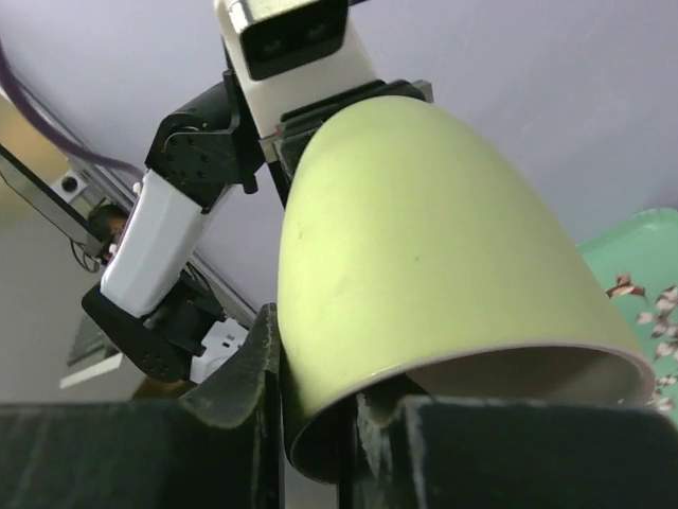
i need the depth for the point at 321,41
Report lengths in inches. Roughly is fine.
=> 7 inches
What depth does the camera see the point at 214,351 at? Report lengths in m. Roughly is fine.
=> 0.45 metres
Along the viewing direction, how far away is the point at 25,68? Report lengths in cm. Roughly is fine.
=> 65 centimetres
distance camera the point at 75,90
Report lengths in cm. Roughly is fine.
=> 66 centimetres
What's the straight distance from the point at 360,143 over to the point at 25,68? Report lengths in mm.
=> 747 millimetres
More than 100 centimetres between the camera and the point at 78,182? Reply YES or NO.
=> NO
